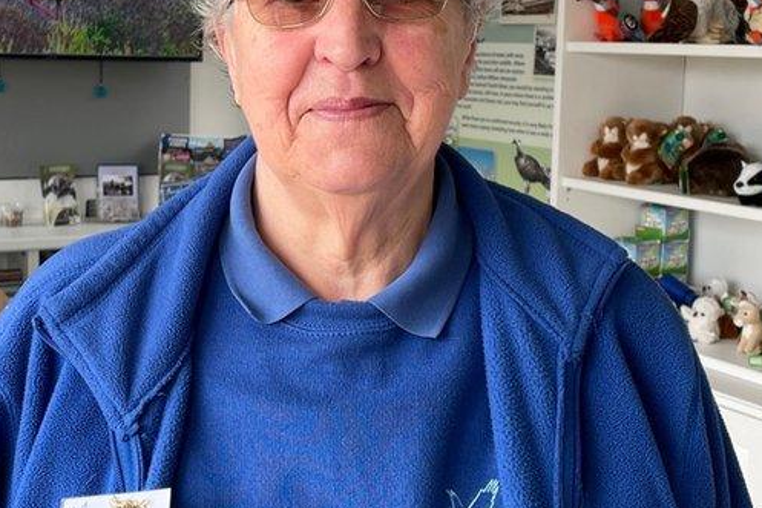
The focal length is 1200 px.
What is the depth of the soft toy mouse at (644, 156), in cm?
313.1
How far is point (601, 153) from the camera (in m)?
3.229
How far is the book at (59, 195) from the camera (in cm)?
474.2
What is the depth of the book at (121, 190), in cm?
486.7
